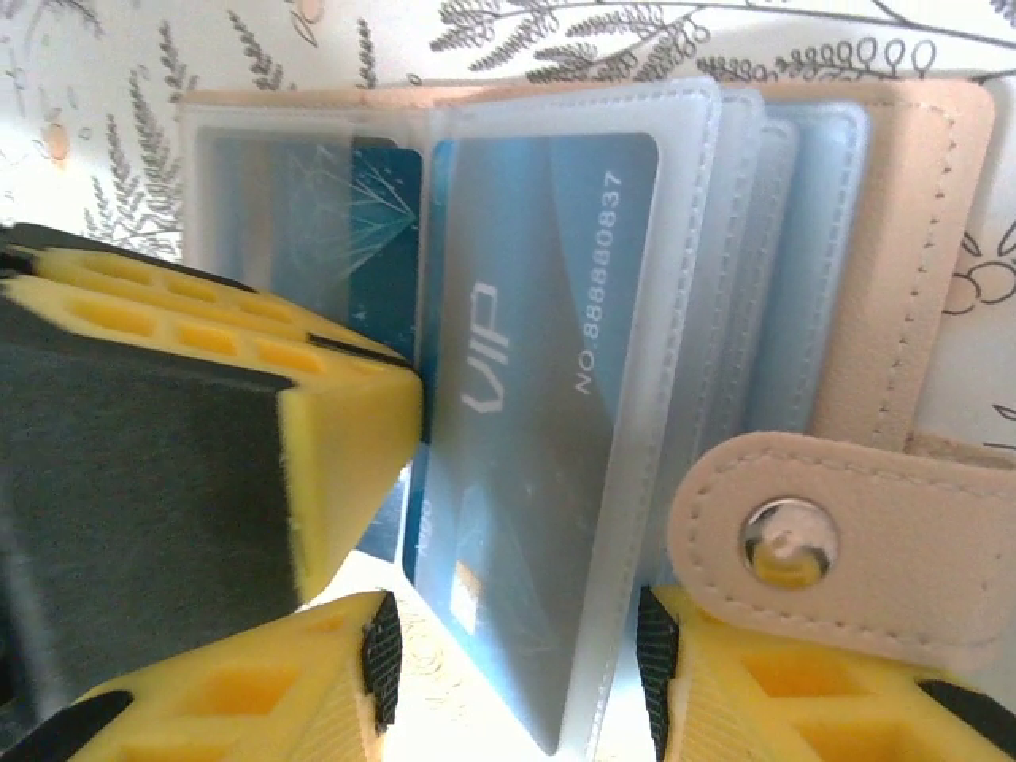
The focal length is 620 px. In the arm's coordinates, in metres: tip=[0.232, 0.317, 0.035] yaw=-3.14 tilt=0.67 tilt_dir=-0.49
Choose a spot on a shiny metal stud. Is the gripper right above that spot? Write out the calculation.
Shiny metal stud: at (788, 538)
Spot straight below the gripper: (527, 611)
Offset right in the image ≈ 0.037 m
Offset up in the image ≈ 0.021 m
Image right, in the arm's axes = (cos(yaw), sin(yaw)) = (cos(-3.14), sin(-3.14)) = (-1.000, -0.002)
Image up, in the arm's axes = (-sin(yaw), cos(yaw)) = (0.002, -1.000)
Move = offset right · image right + offset up · image up = 0.037 · (-1.000, -0.002) + 0.021 · (0.002, -1.000) = (-0.037, -0.021) m
New position = tip + move = (0.232, 0.317) + (-0.037, -0.021) = (0.195, 0.296) m
Length of the move = √((-0.037)² + (-0.021)²) = 0.043 m
Lined up (within 0.02 m)? 0.043 ≥ 0.02, so no
